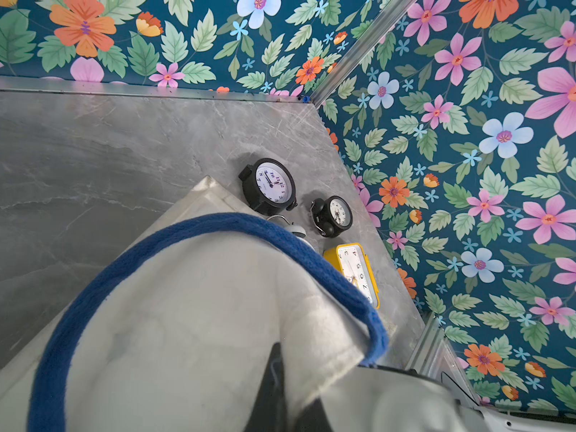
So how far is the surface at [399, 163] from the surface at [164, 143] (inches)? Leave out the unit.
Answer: 22.8
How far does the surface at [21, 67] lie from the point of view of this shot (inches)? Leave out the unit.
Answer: 13.3
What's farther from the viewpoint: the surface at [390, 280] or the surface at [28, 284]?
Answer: surface at [390, 280]
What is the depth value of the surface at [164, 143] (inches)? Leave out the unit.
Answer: 16.4
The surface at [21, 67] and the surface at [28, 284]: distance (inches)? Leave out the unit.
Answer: 11.2
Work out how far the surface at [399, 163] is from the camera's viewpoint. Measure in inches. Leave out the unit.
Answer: 26.3
